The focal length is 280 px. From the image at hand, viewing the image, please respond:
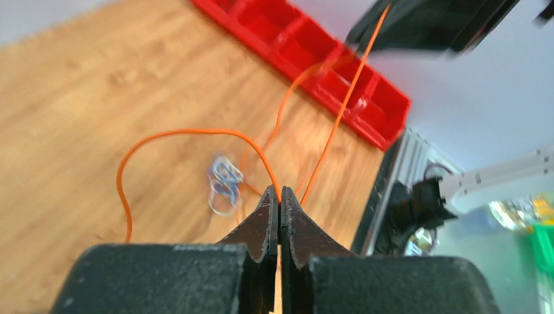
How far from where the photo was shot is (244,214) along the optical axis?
1.663ft

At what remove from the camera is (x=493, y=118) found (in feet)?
2.299

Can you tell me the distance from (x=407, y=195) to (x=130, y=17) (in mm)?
750

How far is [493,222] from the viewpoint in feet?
2.591

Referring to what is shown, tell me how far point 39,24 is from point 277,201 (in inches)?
24.47

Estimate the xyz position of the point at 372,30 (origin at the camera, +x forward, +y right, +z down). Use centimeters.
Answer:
(16.5, 5.3, -7.6)

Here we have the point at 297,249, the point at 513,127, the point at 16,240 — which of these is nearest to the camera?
the point at 297,249

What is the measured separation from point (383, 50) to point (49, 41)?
0.594m

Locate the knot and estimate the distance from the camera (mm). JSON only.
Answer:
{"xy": [224, 186], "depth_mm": 496}

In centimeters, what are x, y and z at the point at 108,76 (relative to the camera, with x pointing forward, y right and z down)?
(51.6, -32.0, -15.4)

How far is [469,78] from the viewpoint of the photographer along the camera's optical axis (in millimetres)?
666

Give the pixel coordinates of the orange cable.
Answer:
(189, 131)

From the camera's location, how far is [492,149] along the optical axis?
2.480ft

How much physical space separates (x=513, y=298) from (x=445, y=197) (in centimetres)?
42.8

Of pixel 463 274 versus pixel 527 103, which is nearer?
pixel 463 274

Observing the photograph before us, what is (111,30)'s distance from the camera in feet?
1.843

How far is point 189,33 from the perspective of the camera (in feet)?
2.110

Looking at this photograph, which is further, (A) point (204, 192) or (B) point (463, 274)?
(A) point (204, 192)

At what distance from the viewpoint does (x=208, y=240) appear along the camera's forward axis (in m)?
0.460
